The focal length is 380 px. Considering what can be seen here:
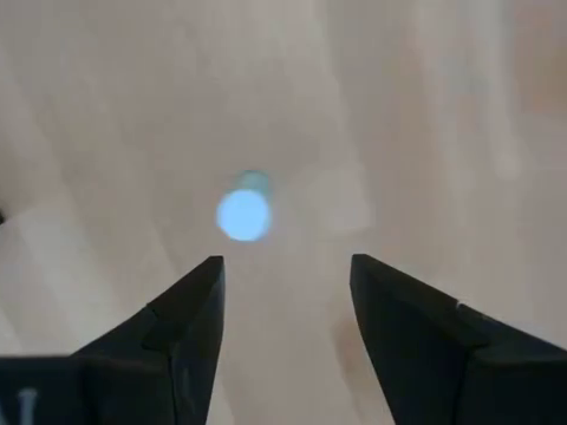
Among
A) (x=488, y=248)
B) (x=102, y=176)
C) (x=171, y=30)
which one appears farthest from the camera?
(x=488, y=248)

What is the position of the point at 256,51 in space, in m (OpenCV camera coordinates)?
(-0.016, -0.095, 0.223)

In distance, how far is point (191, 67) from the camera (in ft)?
0.735

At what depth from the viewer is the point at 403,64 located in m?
0.228

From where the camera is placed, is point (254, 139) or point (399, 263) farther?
point (399, 263)

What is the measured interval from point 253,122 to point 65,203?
5.48 inches

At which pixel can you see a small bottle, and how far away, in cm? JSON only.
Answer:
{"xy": [245, 215], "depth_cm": 18.5}

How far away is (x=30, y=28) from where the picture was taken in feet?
0.701

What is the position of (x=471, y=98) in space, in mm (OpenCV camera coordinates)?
(112, -68, 235)

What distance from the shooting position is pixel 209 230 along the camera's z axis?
253 mm

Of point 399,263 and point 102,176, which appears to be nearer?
point 102,176

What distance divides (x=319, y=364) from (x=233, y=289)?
0.287ft

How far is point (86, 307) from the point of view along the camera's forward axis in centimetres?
26.8

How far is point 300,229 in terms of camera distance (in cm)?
25.5

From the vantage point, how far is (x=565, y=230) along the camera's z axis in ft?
0.854

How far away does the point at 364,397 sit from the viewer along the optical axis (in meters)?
0.295

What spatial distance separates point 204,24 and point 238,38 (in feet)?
0.069

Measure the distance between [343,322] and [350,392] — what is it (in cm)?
6.1
